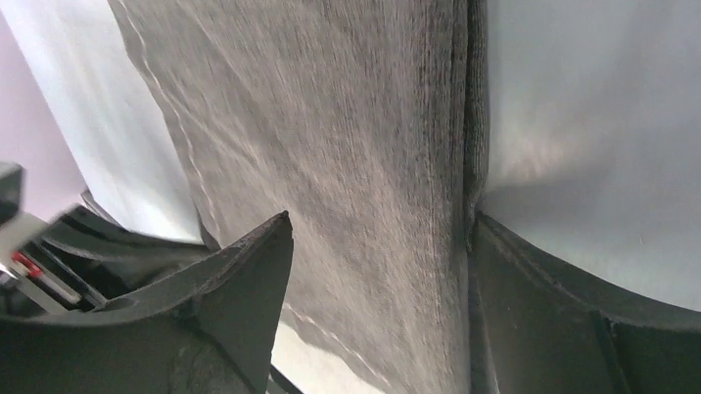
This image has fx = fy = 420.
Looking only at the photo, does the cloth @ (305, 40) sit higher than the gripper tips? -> Yes.
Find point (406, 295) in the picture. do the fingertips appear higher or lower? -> In the picture, the fingertips appear higher than point (406, 295).
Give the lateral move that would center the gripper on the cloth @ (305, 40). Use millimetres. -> 30mm to the left, roughly.
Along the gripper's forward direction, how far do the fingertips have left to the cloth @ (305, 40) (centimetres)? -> Looks like 6.3cm.
